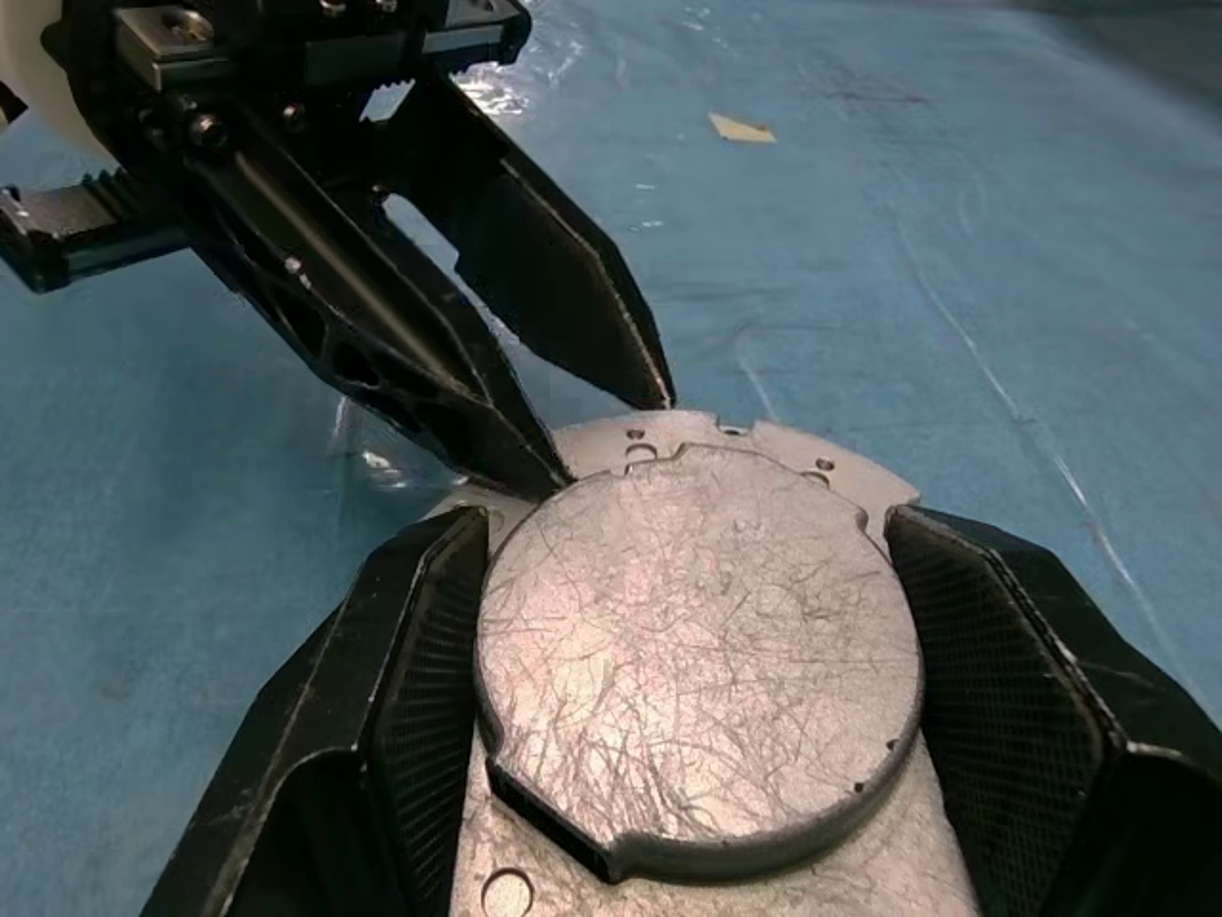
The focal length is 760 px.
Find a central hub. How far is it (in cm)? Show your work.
Location: (701, 660)
Opposite edges: (480, 678), (917, 649)
Apparent span = sqrt((917 - 480)^2 + (678 - 649)^2) = 438 px
Physical span ≈ 4.7 cm
Distance = focal length * physical span / apparent span = 760 * 4.7 / 438 = 8.2 cm
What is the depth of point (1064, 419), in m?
0.211
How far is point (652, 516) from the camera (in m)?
0.095
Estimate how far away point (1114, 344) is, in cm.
24.2
